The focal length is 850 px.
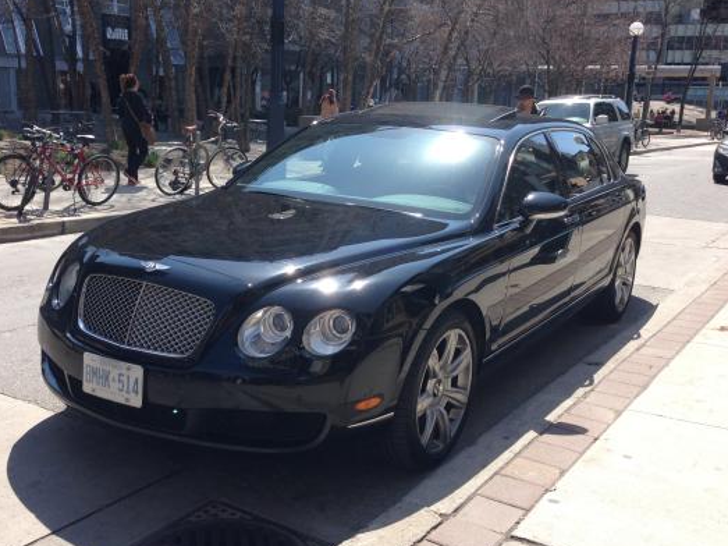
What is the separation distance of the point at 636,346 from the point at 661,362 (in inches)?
20.9

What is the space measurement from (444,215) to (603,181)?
236 cm

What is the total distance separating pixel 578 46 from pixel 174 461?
42711mm

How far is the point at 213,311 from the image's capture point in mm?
3471

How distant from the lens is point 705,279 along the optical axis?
833cm

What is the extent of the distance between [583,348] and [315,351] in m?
3.32

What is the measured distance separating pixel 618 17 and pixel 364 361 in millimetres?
56758

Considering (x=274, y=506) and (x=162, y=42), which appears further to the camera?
(x=162, y=42)

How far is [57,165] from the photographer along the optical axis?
36.6 feet

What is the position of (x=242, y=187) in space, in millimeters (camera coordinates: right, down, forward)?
(-743, -525, 5220)

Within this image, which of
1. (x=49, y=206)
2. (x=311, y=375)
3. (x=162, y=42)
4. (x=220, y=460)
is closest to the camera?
(x=311, y=375)

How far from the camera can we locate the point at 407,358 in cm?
370

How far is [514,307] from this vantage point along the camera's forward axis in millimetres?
4755

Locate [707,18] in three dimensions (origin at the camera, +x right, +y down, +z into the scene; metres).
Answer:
(28.97, -21.41, 72.31)

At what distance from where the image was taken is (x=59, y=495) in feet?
12.2

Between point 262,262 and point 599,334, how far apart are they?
3.68 m

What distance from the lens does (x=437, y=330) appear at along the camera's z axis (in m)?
3.89

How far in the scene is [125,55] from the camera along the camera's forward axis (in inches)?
1582

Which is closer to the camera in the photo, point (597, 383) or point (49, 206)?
point (597, 383)

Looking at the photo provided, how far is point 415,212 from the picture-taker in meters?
4.59

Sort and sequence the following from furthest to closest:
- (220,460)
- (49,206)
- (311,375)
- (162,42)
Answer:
(162,42) → (49,206) → (220,460) → (311,375)

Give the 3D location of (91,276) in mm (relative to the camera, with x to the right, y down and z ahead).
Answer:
(-1228, 16, 3817)

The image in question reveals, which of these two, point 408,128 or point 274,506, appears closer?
point 274,506
